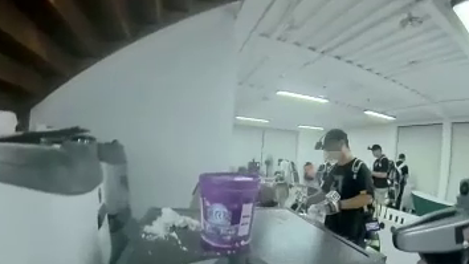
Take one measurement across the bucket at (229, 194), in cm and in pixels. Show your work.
True size ≈ 12.6 cm
Edge pixels: (202, 212), (253, 212)
Size in the image = 253 - 202 = 51 px
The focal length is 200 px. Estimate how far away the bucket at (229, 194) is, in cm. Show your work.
Distance = focal length * true size / size in the image = 200 * 12.6 / 51 = 49.4 cm
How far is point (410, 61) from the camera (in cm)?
222.1
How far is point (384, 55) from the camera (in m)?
2.257
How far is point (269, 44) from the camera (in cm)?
247.5
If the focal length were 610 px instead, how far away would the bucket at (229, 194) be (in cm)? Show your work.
Distance = focal length * true size / size in the image = 610 * 12.6 / 51 = 150.7 cm
